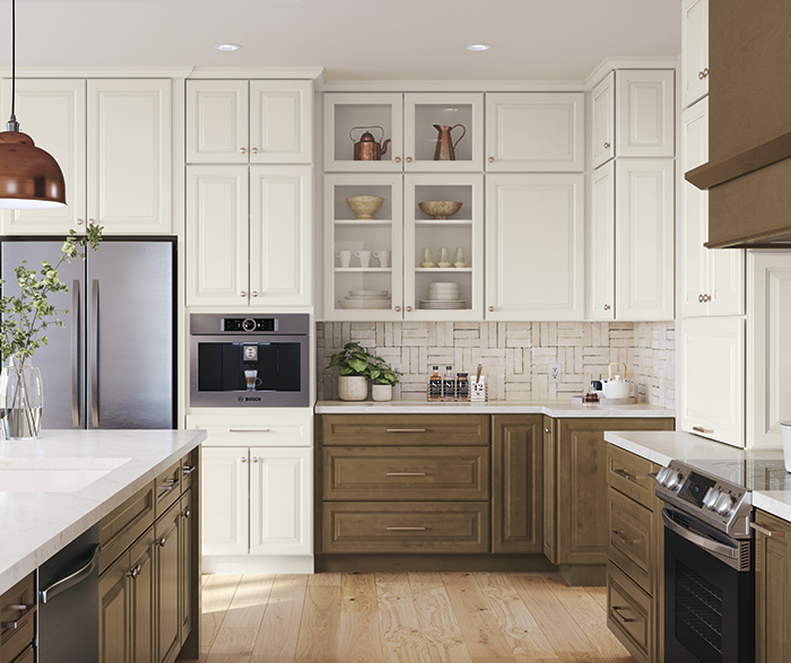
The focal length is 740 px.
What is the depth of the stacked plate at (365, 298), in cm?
423.4
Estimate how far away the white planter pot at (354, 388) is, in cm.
421.5
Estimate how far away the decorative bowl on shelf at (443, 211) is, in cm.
428.1
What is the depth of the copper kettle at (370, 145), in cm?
425.4
